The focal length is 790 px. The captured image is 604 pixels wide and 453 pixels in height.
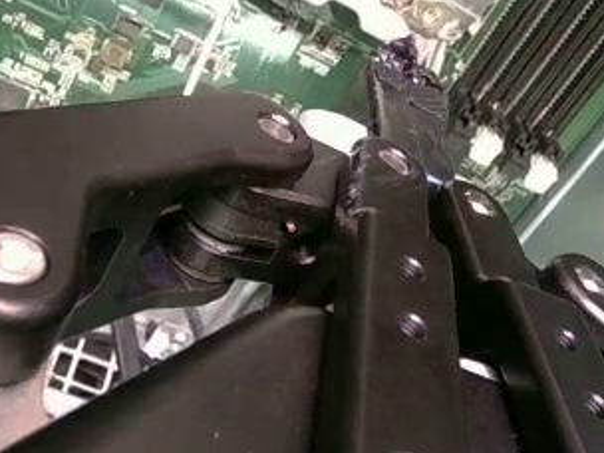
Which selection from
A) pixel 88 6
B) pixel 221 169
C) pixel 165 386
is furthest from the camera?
pixel 88 6

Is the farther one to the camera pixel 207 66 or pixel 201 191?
pixel 207 66

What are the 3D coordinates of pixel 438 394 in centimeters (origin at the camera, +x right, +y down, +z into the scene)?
(1.3, 1.6, 7.8)

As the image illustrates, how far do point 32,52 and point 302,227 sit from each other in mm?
149

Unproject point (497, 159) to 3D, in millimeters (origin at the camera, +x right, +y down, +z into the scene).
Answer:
(59, -20, 234)

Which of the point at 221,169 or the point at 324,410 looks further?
the point at 221,169

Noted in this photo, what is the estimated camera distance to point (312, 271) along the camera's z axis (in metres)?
0.114

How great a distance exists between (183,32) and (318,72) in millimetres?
41

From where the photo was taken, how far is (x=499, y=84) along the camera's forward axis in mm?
229

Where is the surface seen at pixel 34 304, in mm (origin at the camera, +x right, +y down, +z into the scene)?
(-23, 7, 69)

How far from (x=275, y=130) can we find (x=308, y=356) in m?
0.041

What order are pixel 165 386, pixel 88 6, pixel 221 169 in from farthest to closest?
1. pixel 88 6
2. pixel 221 169
3. pixel 165 386

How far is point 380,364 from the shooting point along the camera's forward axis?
0.077 meters

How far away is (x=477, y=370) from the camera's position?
9.8cm

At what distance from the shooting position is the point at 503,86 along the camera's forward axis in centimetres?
22.9

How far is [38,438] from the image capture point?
0.064 meters

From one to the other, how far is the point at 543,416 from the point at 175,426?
0.040 meters

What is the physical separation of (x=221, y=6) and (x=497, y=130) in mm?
88

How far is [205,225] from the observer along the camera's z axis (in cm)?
11.0

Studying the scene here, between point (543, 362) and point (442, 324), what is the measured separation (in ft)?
0.041

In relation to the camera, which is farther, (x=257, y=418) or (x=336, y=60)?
(x=336, y=60)

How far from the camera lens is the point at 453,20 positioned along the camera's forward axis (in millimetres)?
218

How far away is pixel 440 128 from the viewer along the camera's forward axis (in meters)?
0.151
